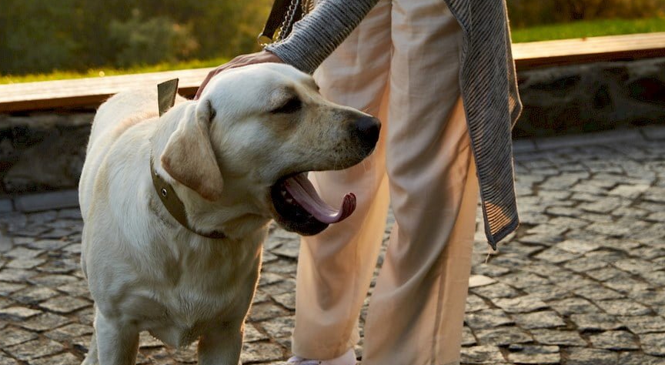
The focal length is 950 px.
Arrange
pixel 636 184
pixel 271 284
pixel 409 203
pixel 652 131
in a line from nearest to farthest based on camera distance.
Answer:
pixel 409 203 < pixel 271 284 < pixel 636 184 < pixel 652 131

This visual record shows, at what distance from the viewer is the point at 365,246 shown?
11.1ft

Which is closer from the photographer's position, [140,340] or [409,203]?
[409,203]

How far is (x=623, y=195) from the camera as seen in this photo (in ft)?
19.3

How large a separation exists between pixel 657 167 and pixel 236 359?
441cm

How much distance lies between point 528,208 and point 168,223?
3528mm

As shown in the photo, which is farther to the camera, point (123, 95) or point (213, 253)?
point (123, 95)

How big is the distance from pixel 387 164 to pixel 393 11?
49 cm

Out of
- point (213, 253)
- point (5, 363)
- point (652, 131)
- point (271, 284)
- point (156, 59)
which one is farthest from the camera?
point (156, 59)

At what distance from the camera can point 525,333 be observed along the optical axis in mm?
3941

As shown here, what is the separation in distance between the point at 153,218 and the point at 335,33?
743mm

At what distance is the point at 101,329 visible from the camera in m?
2.71

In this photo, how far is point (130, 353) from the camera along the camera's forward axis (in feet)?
9.06

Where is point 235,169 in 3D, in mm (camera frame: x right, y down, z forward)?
(-246, -34, 2413)

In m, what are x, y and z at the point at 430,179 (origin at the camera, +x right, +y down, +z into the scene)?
(0.31, -0.01, 3.03)

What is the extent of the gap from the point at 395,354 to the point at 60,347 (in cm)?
143

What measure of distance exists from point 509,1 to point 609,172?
31.0ft

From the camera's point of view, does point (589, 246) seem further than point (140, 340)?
Yes

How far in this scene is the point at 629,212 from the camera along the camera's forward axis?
18.2 ft

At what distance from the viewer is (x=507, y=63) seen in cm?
303

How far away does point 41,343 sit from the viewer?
12.6ft

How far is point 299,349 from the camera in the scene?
344 centimetres

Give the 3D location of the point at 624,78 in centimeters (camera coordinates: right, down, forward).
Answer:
(222, -79, 727)
